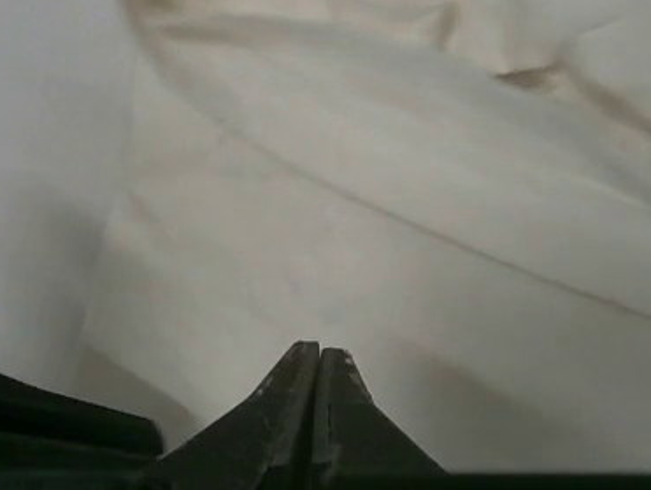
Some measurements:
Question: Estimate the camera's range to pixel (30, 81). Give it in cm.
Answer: Depth: 29.8 cm.

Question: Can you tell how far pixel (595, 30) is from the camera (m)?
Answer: That's 0.194 m.

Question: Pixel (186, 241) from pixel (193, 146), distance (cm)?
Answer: Looks like 3.6 cm.

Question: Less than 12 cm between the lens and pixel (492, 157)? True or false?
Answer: false

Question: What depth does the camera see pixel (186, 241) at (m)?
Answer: About 0.268 m from the camera.

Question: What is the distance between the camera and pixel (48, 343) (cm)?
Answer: That's 31.0 cm.

